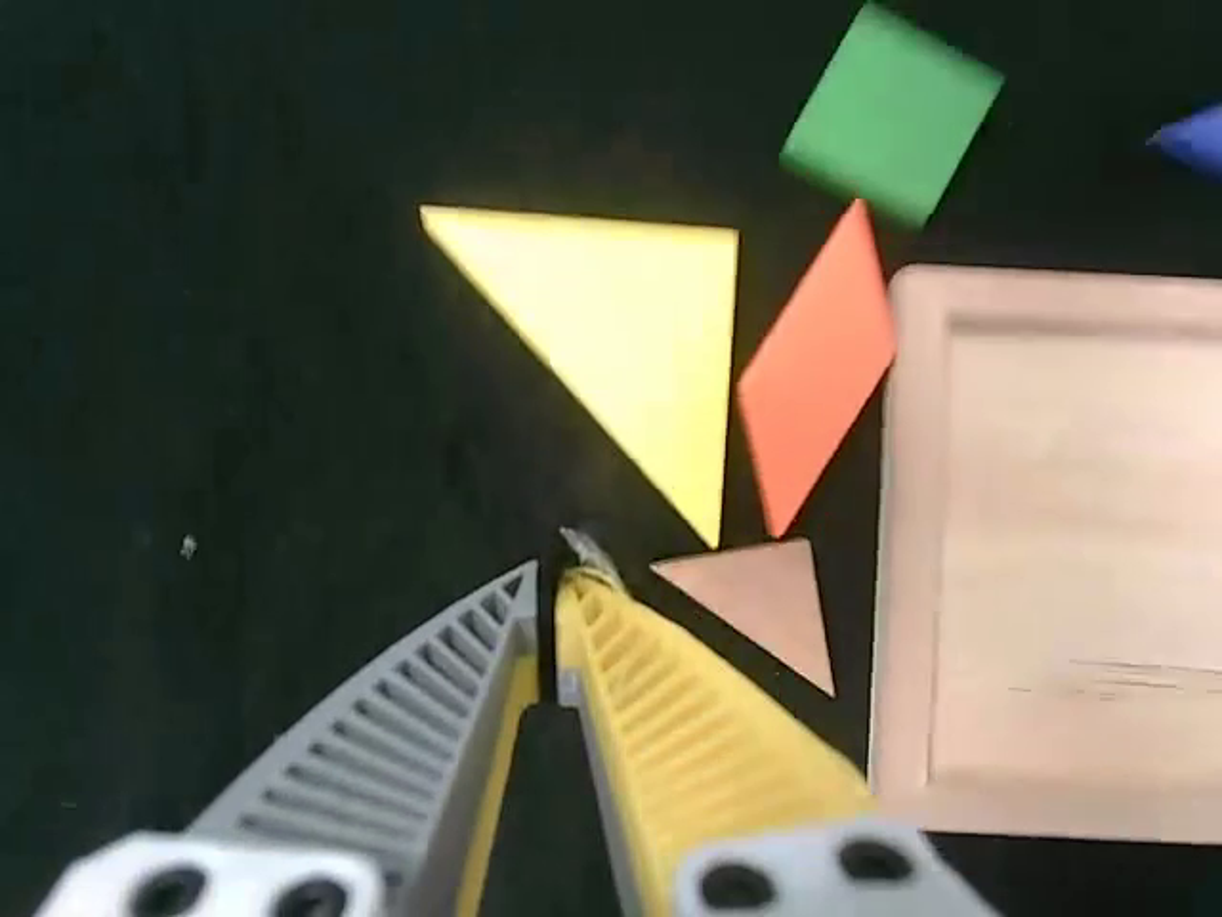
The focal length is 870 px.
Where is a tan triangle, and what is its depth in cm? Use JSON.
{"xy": [764, 600], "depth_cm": 18.4}
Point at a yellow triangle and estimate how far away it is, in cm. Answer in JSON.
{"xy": [611, 337], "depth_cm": 18.3}
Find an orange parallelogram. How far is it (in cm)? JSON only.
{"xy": [818, 367], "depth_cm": 18.1}
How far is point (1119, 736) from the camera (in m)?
0.19
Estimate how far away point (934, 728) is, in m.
0.18
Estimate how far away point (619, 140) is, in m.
0.19
